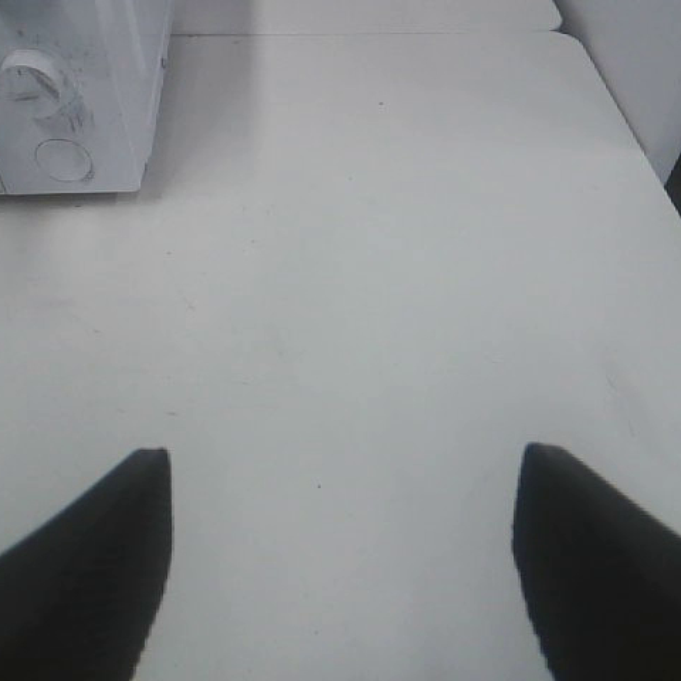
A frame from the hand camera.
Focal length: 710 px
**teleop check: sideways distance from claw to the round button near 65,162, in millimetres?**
left: 180 mm

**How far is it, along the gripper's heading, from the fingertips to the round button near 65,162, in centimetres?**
roughly 39.1 cm

